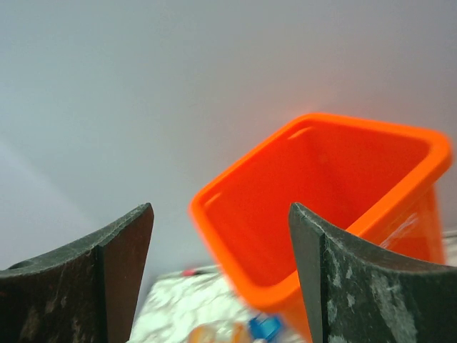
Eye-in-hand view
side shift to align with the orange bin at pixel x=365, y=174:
right 9.7 inches
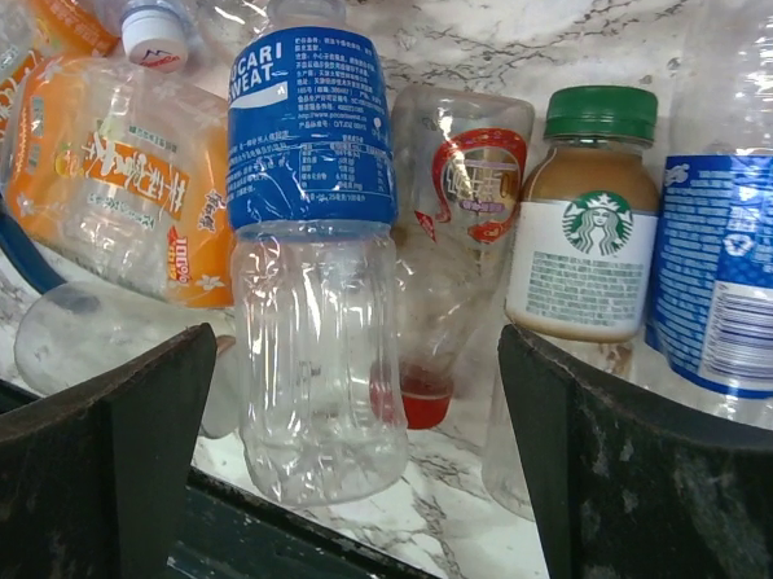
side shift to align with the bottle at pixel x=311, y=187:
left 0.6 inches
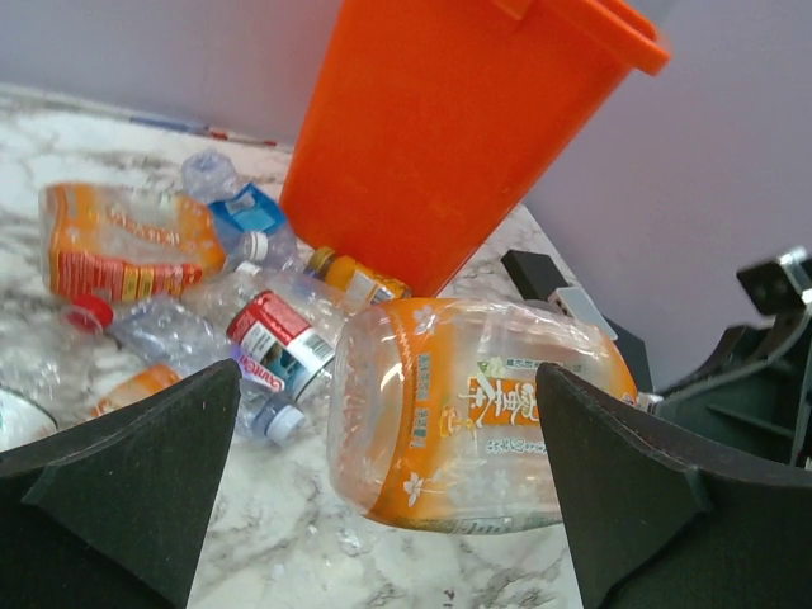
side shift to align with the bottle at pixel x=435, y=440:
right 0.7 inches
